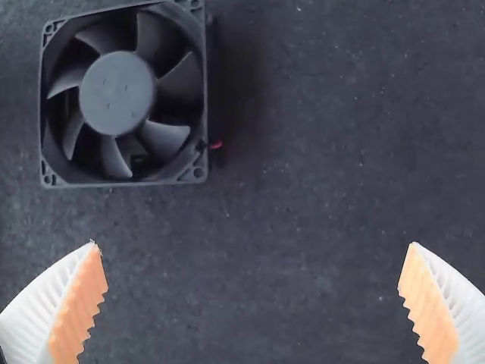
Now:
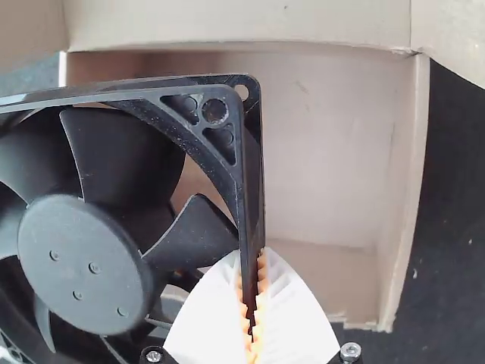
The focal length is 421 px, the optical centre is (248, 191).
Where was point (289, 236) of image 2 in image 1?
out of view
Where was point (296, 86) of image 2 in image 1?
out of view
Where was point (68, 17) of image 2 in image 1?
out of view
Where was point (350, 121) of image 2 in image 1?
out of view
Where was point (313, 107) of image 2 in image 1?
out of view
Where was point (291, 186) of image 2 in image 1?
out of view
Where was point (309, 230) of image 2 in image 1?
out of view
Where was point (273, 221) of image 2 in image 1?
out of view
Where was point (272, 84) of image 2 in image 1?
out of view
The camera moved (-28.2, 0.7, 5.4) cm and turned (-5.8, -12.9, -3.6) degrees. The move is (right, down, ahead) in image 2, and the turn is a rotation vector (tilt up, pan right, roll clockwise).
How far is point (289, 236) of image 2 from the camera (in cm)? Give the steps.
Same point in image 1: out of view, so can't triangulate
Depth by eye ≈ 27.6 cm
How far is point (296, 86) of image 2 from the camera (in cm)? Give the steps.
Same point in image 1: out of view, so can't triangulate
Depth by eye ≈ 25.0 cm
